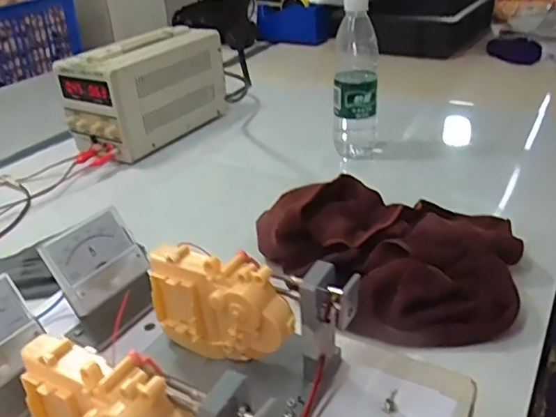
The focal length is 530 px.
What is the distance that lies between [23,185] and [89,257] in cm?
46.0

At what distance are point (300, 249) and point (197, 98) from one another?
484mm

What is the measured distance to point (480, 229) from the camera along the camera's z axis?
1.704ft

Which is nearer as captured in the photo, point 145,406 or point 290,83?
point 145,406

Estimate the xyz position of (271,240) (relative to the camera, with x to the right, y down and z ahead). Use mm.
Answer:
(-7, 32, 524)

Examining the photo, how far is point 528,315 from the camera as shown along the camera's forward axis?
0.47 m

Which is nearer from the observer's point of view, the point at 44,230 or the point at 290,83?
the point at 44,230

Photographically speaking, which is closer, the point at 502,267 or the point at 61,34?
the point at 502,267

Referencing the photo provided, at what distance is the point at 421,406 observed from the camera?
314mm

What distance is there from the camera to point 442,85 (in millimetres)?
1294

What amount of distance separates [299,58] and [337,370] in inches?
41.00

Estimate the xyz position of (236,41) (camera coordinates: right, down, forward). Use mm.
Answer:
(-110, -442, 1402)

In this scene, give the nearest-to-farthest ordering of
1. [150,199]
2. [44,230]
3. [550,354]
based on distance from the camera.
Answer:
1. [550,354]
2. [44,230]
3. [150,199]

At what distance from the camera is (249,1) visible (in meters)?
1.46

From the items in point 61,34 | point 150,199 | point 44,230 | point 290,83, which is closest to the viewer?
point 44,230

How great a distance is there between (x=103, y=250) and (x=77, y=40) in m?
2.02

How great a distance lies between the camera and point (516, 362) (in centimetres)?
43.1

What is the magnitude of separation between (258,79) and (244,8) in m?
0.25

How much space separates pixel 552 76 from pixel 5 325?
3.979ft

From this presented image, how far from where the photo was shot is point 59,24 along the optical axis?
6.684 ft

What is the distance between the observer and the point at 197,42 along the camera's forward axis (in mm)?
873

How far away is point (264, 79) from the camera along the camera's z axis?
4.454 feet

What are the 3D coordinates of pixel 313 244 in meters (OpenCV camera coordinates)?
(0.034, 0.034, 0.505)
